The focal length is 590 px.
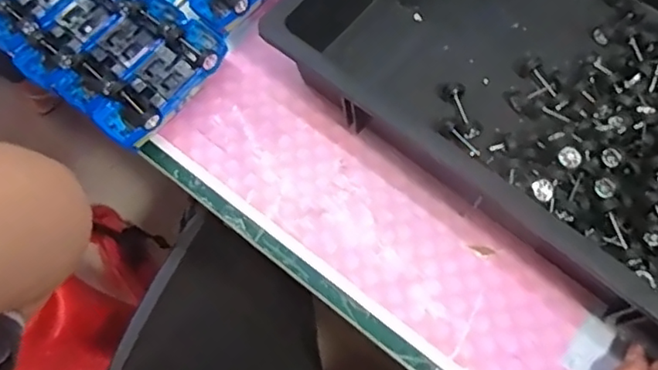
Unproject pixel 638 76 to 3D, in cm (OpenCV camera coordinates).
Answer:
(26.5, -9.4, 49.0)

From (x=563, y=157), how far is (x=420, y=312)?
0.539ft

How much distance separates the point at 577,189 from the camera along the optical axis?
465mm

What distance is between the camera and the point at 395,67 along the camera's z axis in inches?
21.27

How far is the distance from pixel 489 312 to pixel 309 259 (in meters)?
0.148

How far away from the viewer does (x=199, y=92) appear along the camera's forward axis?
0.554 m

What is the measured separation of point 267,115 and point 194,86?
71 millimetres

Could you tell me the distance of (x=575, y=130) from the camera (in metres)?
0.485

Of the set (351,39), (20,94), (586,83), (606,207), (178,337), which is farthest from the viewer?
(20,94)

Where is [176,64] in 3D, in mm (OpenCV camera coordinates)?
(-137, -110, 520)

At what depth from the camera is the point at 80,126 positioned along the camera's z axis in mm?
1427

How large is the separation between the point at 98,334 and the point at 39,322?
9.9 centimetres

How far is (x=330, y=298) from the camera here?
48.5cm

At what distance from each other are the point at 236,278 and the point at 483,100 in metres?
0.301

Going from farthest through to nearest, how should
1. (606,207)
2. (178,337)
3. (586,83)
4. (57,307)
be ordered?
1. (57,307)
2. (178,337)
3. (586,83)
4. (606,207)

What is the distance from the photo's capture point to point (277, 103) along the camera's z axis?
542 millimetres

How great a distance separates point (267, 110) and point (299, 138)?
0.144ft

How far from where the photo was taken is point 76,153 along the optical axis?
1403 millimetres

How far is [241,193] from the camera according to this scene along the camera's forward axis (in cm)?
51.7

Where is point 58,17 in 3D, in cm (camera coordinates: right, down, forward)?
(-26.1, -16.3, 55.2)

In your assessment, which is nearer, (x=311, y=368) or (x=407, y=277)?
(x=407, y=277)

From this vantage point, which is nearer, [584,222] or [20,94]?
[584,222]

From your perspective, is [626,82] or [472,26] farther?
[472,26]
